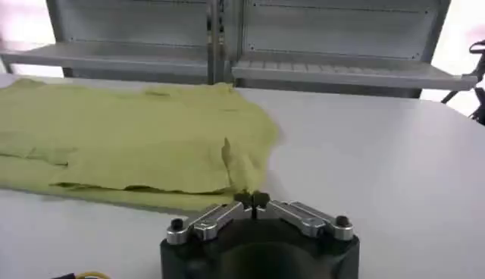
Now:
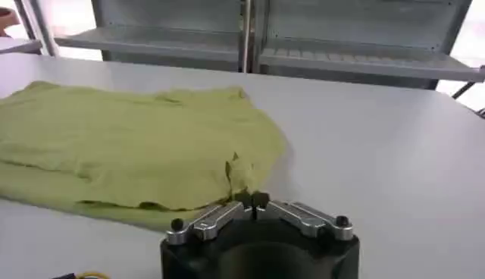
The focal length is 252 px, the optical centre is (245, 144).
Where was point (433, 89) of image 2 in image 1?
[417, 97]
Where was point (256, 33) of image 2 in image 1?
[229, 46]
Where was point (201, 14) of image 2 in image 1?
[170, 27]
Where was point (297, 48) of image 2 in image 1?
[273, 60]
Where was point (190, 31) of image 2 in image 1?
[159, 45]
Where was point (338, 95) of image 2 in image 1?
[318, 108]
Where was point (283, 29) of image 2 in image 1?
[258, 41]
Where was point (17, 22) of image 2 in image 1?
out of view
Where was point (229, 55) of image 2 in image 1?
[198, 69]
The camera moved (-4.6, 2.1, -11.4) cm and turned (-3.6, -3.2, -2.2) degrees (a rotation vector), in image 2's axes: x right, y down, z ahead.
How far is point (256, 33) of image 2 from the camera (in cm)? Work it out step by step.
In image 1: (229, 46)
Lens distortion: small
With the camera's turn undone = (229, 46) rotated by (3.6, 3.2, 2.2) degrees = (247, 27)
Parallax in x = 247 - 256 = -9 px, too small to triangulate
Depth ~ 98.3 cm
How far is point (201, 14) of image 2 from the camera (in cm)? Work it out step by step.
In image 1: (170, 27)
Lens distortion: small
With the camera's turn undone = (170, 27) rotated by (3.6, 3.2, 2.2) degrees = (188, 6)
Parallax in x = 188 - 201 = -13 px
Pixels from centre = 188 - 245 = -57 px
Depth = (focal length * move right - pixels from centre * move ahead) / parallax = (252 * (-4.6) - (-57) * (-11.4)) / (-13) = (-1159.2 - 649.8) / (-13) = -1809 / (-13) = 139.2 cm
